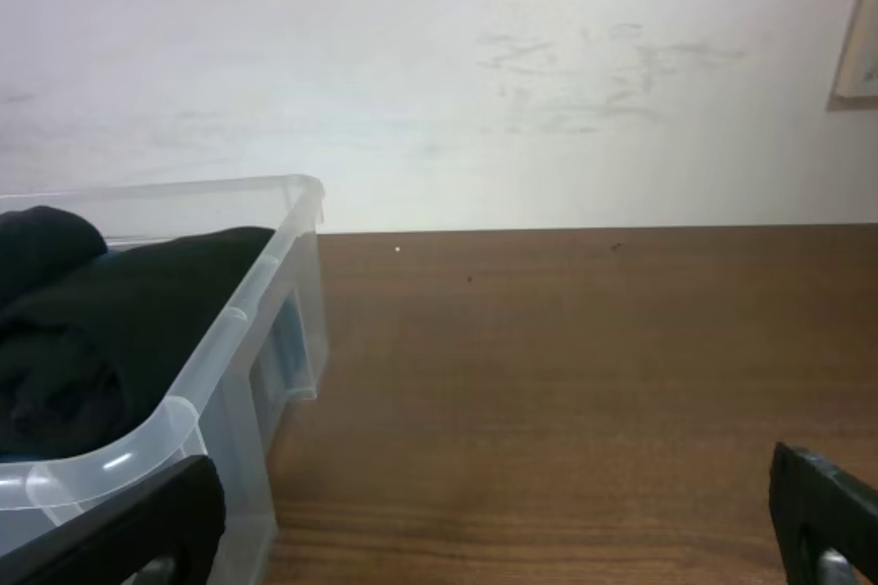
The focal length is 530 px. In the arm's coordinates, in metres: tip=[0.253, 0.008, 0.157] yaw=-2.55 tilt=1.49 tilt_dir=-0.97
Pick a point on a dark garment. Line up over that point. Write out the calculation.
Dark garment: at (70, 363)
Going straight down, the gripper lands: below the picture
Offset right in the picture ≈ -0.151 m
Offset up in the picture ≈ 0.088 m
Picture right, in the arm's axes = (cos(yaw), sin(yaw)) = (cos(-2.55), sin(-2.55)) = (-0.830, -0.558)
Picture up, in the arm's axes = (-sin(yaw), cos(yaw)) = (0.558, -0.830)
Move = offset right × picture right + offset up × picture up = -0.151 × (-0.830, -0.558) + 0.088 × (0.558, -0.830) = (0.174, 0.011) m
New position = tip + move = (0.253, 0.008) + (0.174, 0.011) = (0.427, 0.019) m
Length of the move = √(0.174² + 0.011²) = 0.174 m
Already lined up (within 0.02 m)? 0.174 ≥ 0.02, so no
